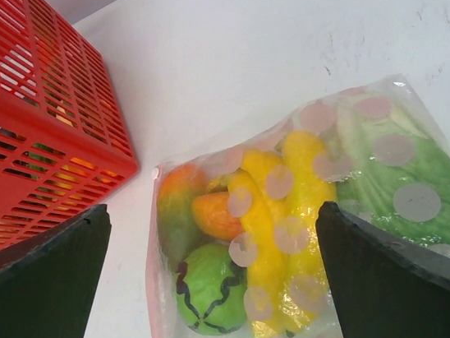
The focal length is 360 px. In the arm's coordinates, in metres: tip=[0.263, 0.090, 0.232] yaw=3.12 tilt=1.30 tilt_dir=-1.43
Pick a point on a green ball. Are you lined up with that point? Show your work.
Green ball: pixel (208, 276)
Going straight down, the gripper lands at: (298, 246)
Gap right in the image ≈ -0.089 m
Gap up in the image ≈ -0.015 m
Image right, in the arm's axes = (cos(yaw), sin(yaw)) = (cos(3.12), sin(3.12)) = (-1.000, 0.022)
Image up, in the arm's axes = (-sin(yaw), cos(yaw)) = (-0.022, -1.000)
Move = gap right × image right + gap up × image up = -0.089 × (-1.000, 0.022) + (-0.015) × (-0.022, -1.000) = (0.089, 0.013) m
Goal = tip + move = (0.263, 0.090) + (0.089, 0.013) = (0.352, 0.103) m
Length of the move = √(0.089² + 0.013²) = 0.090 m
Lined up (within 0.02 m)? 0.090 ≥ 0.02, so no
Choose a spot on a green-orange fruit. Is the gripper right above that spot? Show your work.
Green-orange fruit: pixel (185, 182)
Going straight down, the gripper lands at: (298, 246)
Gap right in the image ≈ -0.138 m
Gap up in the image ≈ 0.087 m
Image right, in the arm's axes = (cos(yaw), sin(yaw)) = (cos(3.12), sin(3.12)) = (-1.000, 0.022)
Image up, in the arm's axes = (-sin(yaw), cos(yaw)) = (-0.022, -1.000)
Move = gap right × image right + gap up × image up = -0.138 × (-1.000, 0.022) + 0.087 × (-0.022, -1.000) = (0.136, -0.090) m
Goal = tip + move = (0.263, 0.090) + (0.136, -0.090) = (0.399, 0.000) m
Length of the move = √(0.136² + (-0.090)²) = 0.163 m
Lined up (within 0.02 m)? 0.163 ≥ 0.02, so no
